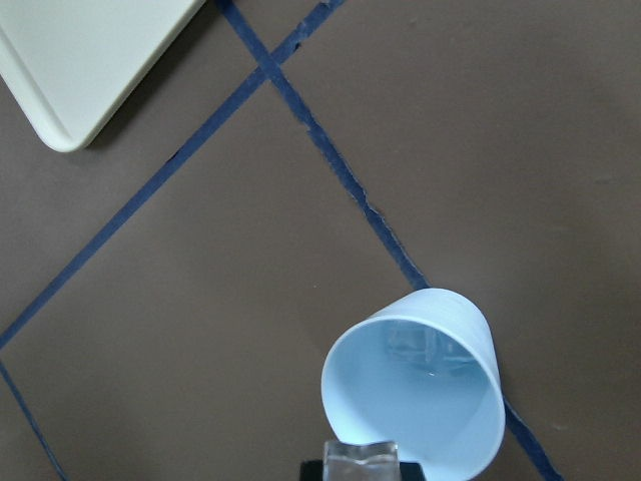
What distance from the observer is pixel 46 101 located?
1.172 feet

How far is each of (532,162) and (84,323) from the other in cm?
35.5

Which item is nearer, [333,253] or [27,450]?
[333,253]

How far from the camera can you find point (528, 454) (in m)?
0.258

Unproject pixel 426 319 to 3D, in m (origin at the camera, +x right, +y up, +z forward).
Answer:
(0.042, -0.033, 0.188)

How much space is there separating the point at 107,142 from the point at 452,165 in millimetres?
249

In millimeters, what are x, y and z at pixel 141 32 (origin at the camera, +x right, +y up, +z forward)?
(-121, 139, 311)

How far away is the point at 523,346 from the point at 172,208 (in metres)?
0.242

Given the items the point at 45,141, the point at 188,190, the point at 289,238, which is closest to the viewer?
the point at 289,238

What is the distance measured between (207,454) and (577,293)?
0.929ft

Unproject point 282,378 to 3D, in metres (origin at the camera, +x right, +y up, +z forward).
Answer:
(-0.026, -0.095, 0.315)

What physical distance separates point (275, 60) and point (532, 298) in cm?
20.0

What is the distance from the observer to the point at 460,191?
0.821ft

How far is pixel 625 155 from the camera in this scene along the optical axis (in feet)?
0.716

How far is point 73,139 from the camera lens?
0.349 meters

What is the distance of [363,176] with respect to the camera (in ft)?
0.887

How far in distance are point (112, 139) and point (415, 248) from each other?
233mm

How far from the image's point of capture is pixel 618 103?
0.216 m

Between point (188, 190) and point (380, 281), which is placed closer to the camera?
point (380, 281)

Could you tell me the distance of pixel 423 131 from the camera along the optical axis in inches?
9.95

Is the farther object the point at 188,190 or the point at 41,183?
the point at 41,183

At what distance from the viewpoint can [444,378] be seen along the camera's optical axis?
255 mm

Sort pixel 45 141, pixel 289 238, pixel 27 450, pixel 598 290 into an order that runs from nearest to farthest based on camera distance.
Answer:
pixel 598 290, pixel 289 238, pixel 45 141, pixel 27 450
